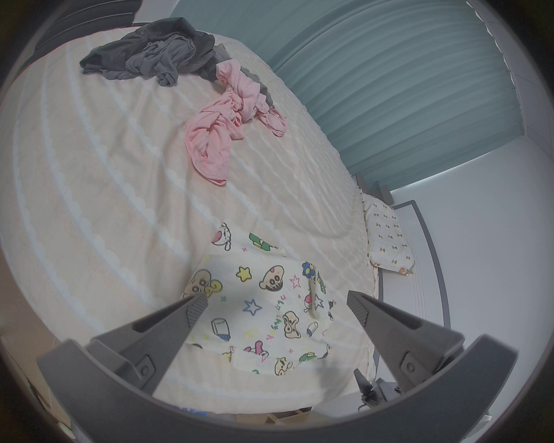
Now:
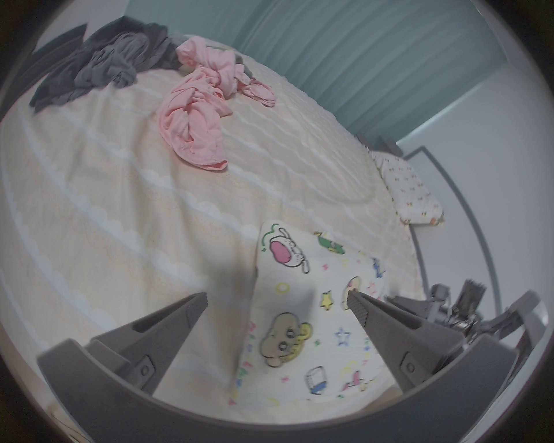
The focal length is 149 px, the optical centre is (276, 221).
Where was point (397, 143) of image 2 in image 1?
[391, 191]
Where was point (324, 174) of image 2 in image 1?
[302, 205]
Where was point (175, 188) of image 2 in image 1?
[185, 189]
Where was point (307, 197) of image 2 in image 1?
[279, 220]
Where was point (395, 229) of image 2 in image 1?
[359, 268]
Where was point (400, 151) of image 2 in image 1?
[391, 200]
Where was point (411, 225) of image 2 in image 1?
[380, 269]
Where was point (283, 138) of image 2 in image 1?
[278, 168]
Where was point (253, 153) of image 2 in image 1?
[248, 177]
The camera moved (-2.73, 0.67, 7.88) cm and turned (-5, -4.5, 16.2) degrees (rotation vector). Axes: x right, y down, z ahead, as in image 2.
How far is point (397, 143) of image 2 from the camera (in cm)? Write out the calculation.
Same point in image 1: (391, 191)
Lens distortion: too large to triangulate
Depth by eye ≈ 118.1 cm
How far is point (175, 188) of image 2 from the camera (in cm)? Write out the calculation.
Same point in image 1: (185, 189)
Lens distortion: too large to triangulate
Depth by eye ≈ 14.8 cm
